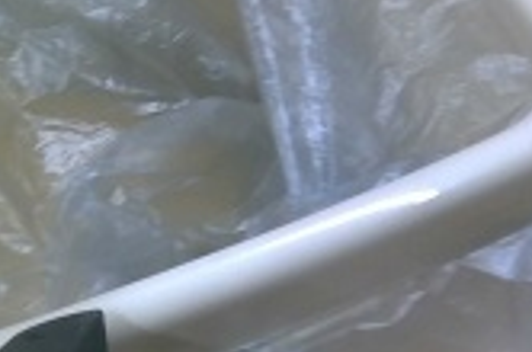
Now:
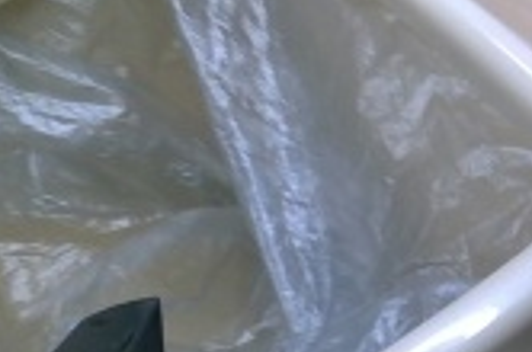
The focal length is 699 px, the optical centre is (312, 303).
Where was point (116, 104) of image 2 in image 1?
out of view
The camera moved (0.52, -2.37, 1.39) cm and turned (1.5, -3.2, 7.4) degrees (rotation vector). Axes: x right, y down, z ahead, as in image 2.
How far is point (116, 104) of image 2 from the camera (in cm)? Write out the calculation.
Same point in image 1: out of view, so can't triangulate
Depth ≈ 19.8 cm
